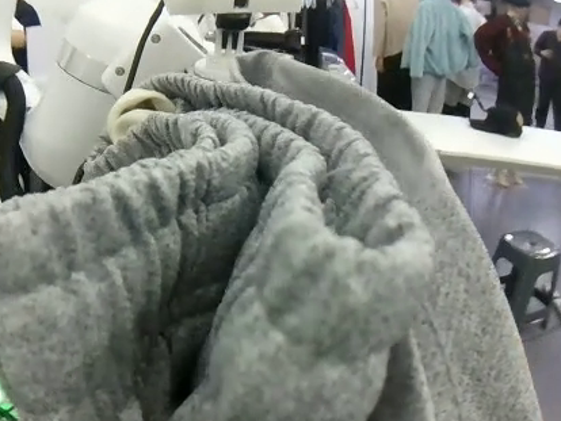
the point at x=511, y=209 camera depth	11.2 ft
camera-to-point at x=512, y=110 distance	6.3 ft
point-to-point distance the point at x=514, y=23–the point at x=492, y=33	0.7 ft
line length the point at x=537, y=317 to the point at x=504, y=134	2.9 ft
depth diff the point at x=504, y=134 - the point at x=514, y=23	-4.7 ft
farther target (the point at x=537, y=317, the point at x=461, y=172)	the point at x=461, y=172
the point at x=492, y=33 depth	11.4 ft
